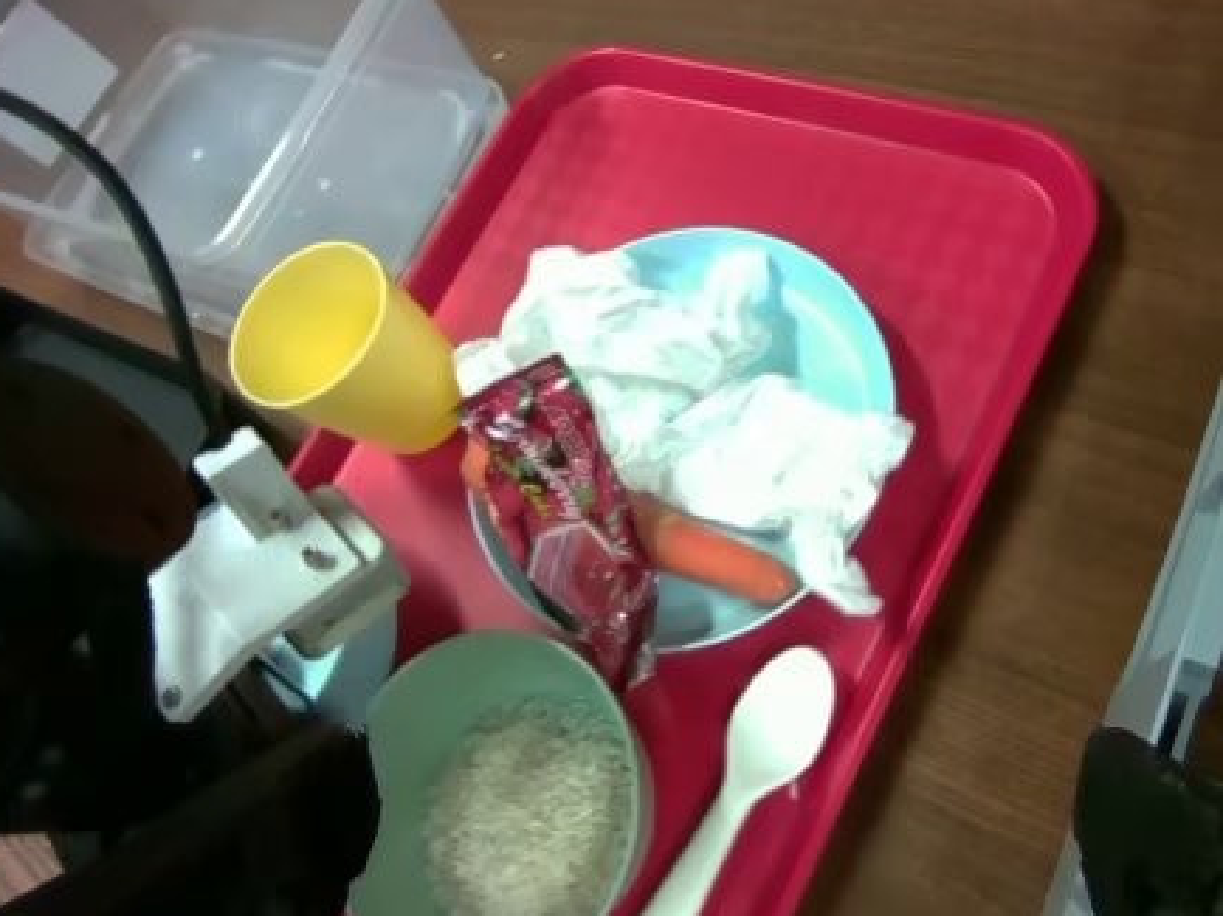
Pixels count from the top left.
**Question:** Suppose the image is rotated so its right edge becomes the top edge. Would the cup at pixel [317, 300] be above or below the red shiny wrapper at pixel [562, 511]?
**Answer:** below

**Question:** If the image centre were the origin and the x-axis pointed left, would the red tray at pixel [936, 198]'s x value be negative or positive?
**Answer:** negative

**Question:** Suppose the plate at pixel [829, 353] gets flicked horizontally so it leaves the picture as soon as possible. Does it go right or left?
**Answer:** right

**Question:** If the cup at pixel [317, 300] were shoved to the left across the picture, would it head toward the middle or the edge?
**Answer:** the edge

